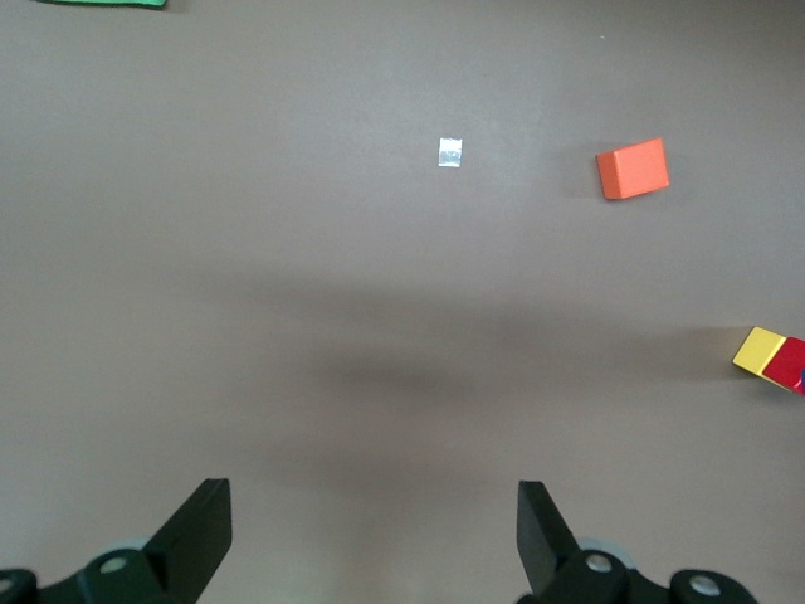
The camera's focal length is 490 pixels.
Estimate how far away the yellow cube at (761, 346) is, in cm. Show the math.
Actual size ≈ 5.1 cm
Opposite edges: (752, 373), (767, 331)
Size in pixels = √((767 - 752)² + (373 - 331)²) = 45 px
Depth = focal length × actual size / size in pixels = 490 × 5.1 / 45 = 55.5 cm
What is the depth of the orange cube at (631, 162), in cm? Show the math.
Actual size ≈ 5.1 cm
Opposite edges: (627, 145), (640, 194)
Size in pixels = √((640 - 627)² + (194 - 145)²) = 51 px
Depth = focal length × actual size / size in pixels = 490 × 5.1 / 51 = 49.0 cm
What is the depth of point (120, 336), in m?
0.59
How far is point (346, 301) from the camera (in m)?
0.57
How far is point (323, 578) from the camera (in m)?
0.66
